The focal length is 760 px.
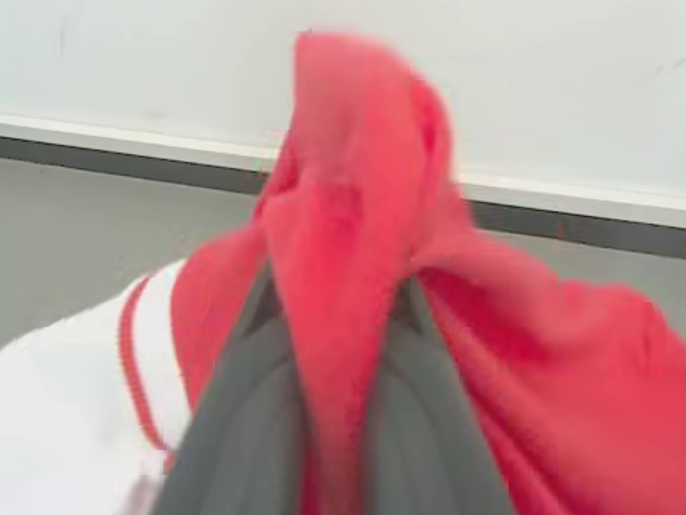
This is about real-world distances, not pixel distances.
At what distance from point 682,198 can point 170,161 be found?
0.533 m

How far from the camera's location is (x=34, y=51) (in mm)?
799

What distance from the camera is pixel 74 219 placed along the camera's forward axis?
2.853 feet

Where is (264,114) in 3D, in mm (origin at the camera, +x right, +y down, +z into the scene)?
(-78, -144, 753)

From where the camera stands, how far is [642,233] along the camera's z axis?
693 millimetres

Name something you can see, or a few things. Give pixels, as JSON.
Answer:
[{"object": "hanging garment", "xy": [592, 420]}]

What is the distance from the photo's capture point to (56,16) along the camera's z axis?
0.750 metres

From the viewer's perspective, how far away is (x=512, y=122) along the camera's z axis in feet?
2.157

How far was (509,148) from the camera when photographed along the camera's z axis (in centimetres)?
67.9

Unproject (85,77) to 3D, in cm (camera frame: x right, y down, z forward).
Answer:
(-27.3, -19.2, 80.1)

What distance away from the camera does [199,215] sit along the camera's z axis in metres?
0.838

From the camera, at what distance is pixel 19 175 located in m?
0.939
